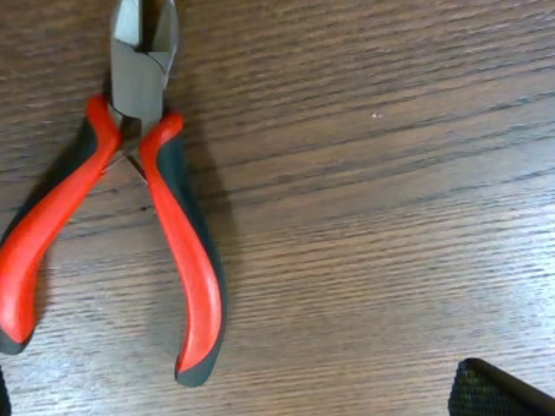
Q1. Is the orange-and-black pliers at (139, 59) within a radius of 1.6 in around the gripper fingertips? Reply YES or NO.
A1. NO

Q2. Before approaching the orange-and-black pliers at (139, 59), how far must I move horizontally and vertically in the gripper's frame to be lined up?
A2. left: 0.8 in, up: 2.3 in

